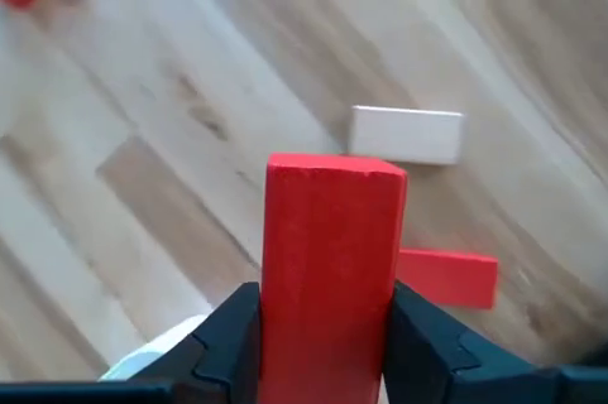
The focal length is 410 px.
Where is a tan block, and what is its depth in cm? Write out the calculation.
Position in the image: (407, 131)
Endpoints: (350, 132), (461, 139)
Span in the image = √((461 − 350)² + (139 − 132)²) = 111 px
Actual span ≈ 6.4 cm
Distance = focal length × actual span / span in the image = 410 × 6.4 / 111 = 23.6 cm
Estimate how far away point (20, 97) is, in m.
0.281
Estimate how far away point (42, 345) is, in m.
0.299
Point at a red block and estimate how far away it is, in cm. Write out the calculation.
Position in the image: (330, 284)
Endpoints: (262, 281), (392, 289)
Span in the image = √((392 − 262)² + (289 − 281)²) = 130 px
Actual span ≈ 2.8 cm
Distance = focal length × actual span / span in the image = 410 × 2.8 / 130 = 8.8 cm
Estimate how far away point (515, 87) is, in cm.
24.2
